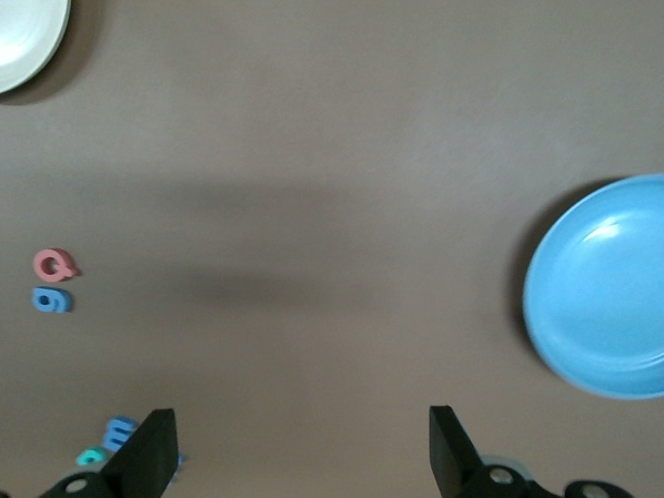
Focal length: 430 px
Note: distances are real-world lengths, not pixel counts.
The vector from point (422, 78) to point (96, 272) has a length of 35.7 centimeters.
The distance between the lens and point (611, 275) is 38.2 centimeters.
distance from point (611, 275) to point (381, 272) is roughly 20.6 centimeters
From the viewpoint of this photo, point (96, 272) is 41.9 centimeters away.
